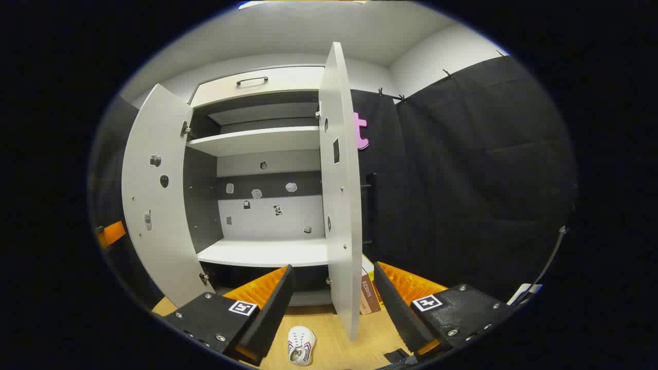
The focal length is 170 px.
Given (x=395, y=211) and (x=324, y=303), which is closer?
(x=324, y=303)

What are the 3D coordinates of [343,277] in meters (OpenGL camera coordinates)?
(0.026, -0.192, -0.271)

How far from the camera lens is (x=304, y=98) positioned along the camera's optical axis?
1.826ft

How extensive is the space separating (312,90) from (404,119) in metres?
0.833

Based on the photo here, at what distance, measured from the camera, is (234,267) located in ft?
2.123

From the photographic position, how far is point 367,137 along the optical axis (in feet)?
3.367

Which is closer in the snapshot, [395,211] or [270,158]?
[270,158]

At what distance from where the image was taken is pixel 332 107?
0.285m

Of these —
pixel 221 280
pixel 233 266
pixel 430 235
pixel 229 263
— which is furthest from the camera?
pixel 430 235

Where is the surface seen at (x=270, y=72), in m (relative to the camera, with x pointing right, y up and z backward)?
(-0.250, 0.555, -0.484)

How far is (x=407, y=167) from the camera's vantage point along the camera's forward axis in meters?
1.033

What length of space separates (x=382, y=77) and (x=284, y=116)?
1.371m

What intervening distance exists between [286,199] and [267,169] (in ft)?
0.576

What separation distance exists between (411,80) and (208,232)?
6.203ft

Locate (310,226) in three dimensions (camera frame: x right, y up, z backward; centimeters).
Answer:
(-8.8, -19.6, -72.7)

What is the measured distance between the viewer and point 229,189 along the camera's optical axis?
65.2 centimetres

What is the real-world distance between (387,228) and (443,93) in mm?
1052

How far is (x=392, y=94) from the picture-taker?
129.1cm

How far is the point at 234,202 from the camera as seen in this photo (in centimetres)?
65.3

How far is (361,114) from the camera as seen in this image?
3.403ft

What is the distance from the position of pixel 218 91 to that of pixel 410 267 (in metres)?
1.525

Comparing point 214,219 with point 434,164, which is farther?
point 434,164

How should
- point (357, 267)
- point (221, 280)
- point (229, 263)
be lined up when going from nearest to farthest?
point (357, 267) → point (229, 263) → point (221, 280)
